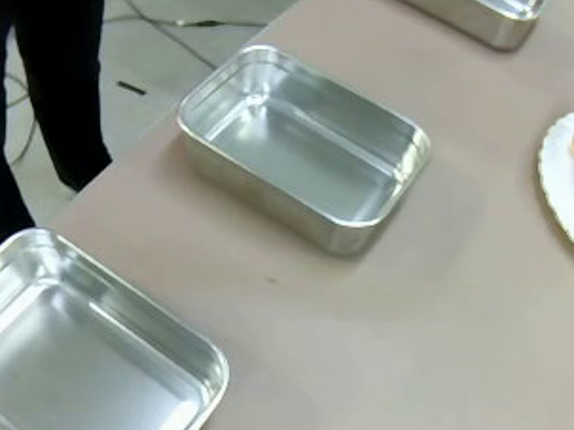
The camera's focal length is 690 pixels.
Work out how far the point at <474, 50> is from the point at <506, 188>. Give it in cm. 18.8
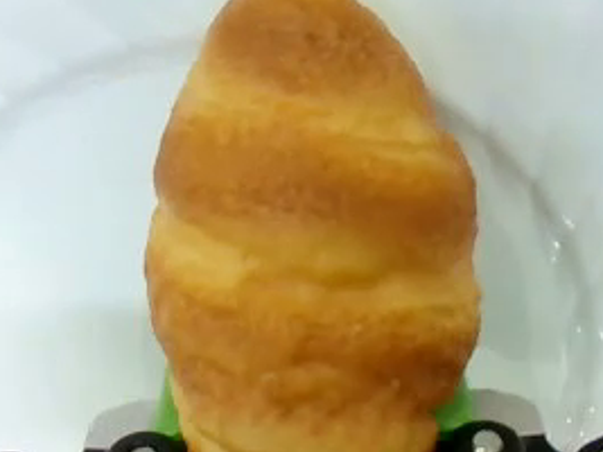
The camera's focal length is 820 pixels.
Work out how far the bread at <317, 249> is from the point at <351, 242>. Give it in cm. 0.4
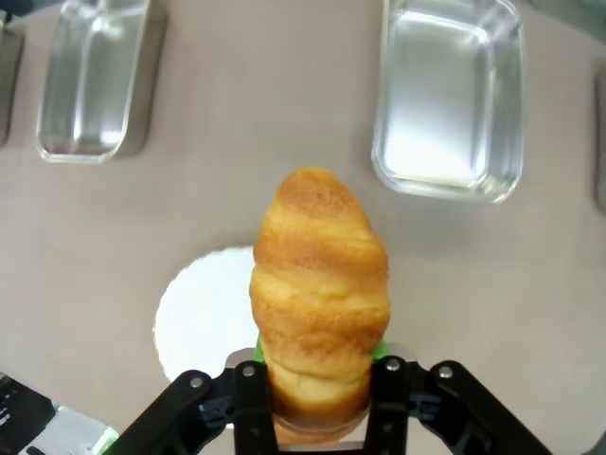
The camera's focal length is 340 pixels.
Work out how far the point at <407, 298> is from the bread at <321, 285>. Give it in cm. 24.6
